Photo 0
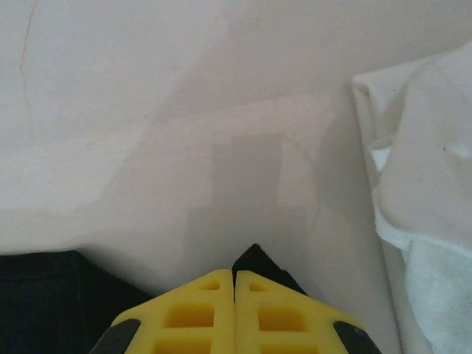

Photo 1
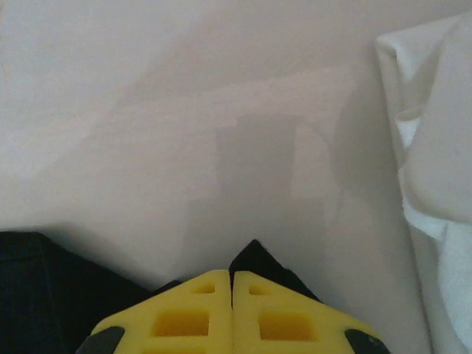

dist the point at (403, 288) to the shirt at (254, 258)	6 cm
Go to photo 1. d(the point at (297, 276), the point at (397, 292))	4 cm
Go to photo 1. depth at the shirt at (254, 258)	13 cm
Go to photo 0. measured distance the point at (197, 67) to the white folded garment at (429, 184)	10 cm
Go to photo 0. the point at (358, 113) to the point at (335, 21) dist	4 cm
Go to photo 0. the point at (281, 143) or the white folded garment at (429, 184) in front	the white folded garment at (429, 184)
